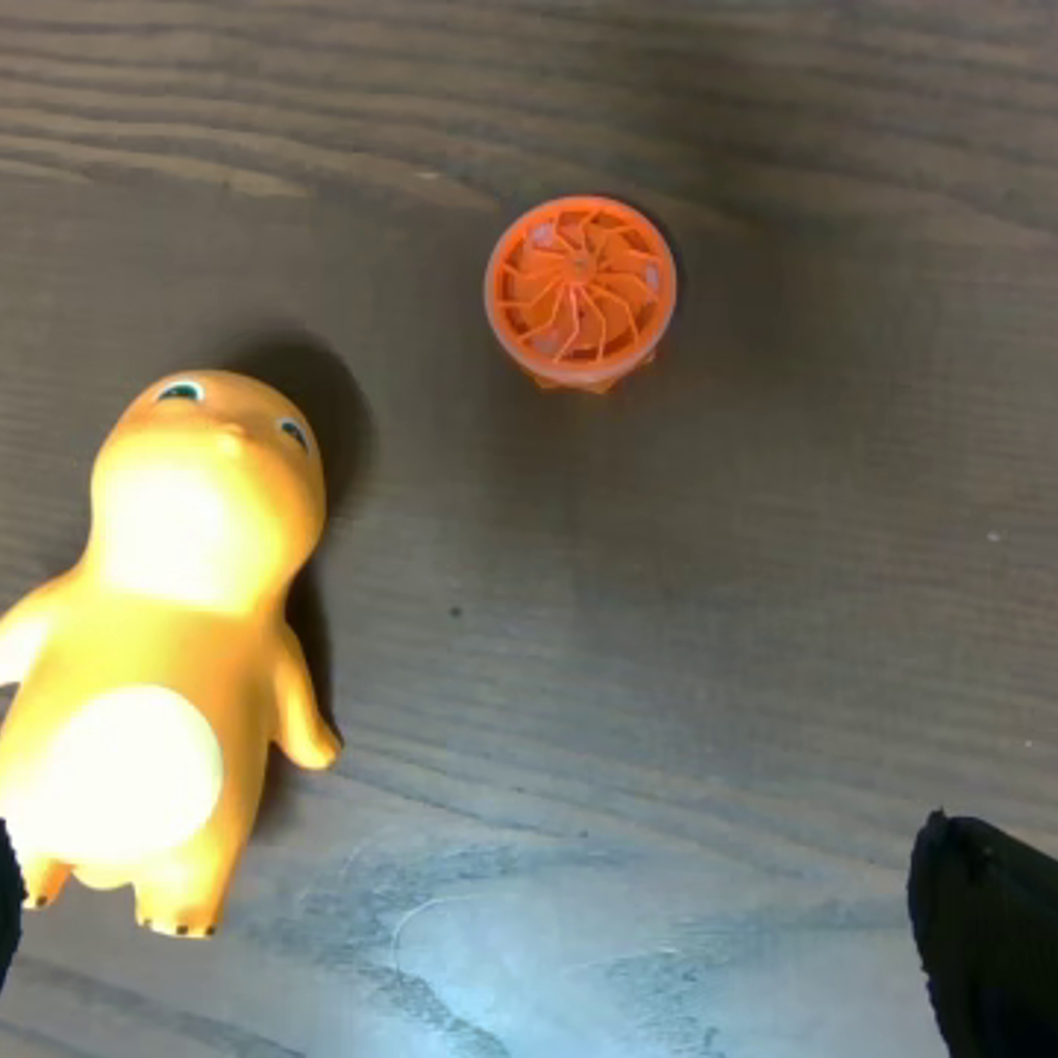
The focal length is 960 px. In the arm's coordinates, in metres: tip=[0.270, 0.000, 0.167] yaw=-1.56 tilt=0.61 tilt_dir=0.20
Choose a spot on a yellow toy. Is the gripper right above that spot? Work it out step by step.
Yellow toy: pixel (148, 650)
Where the gripper would land: (532, 738)
Offset right in the image ≈ -0.089 m
Offset up in the image ≈ 0.024 m
Image right, in the arm's axes = (cos(yaw), sin(yaw)) = (cos(-1.56), sin(-1.56)) = (0.011, -1.000)
Image up, in the arm's axes = (-sin(yaw), cos(yaw)) = (1.000, 0.011)
Move = offset right × image right + offset up × image up = -0.089 × (0.011, -1.000) + 0.024 × (1.000, 0.011) = (0.023, 0.089) m
Target = tip + move = (0.270, 0.000) + (0.023, 0.089) = (0.293, 0.089) m
Length of the move = √(0.023² + 0.089²) = 0.092 m
Lined up (within 0.02 m)? 0.092 ≥ 0.02, so no
